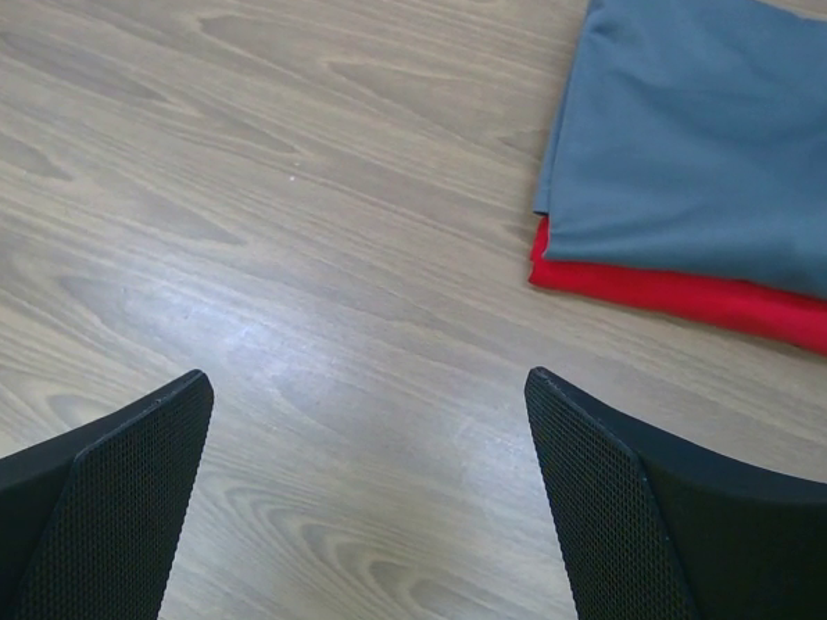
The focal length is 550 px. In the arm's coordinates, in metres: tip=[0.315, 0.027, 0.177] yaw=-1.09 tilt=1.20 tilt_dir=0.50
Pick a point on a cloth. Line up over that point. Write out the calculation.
Cloth: at (686, 157)
Where the gripper would land: (392, 439)
Offset right in the picture ≈ 0.158 m
Offset up in the picture ≈ 0.135 m
Picture right, in the arm's axes = (cos(yaw), sin(yaw)) = (cos(-1.09), sin(-1.09)) = (0.462, -0.887)
Picture up, in the arm's axes = (-sin(yaw), cos(yaw)) = (0.887, 0.462)
Move = offset right · picture right + offset up · picture up = 0.158 · (0.462, -0.887) + 0.135 · (0.887, 0.462) = (0.193, -0.078) m
Target = tip + move = (0.315, 0.027) + (0.193, -0.078) = (0.508, -0.051) m
Distance to move = √(0.193² + (-0.078)²) = 0.208 m
Lined up to begin with (within 0.02 m)? 0.208 ≥ 0.02, so no
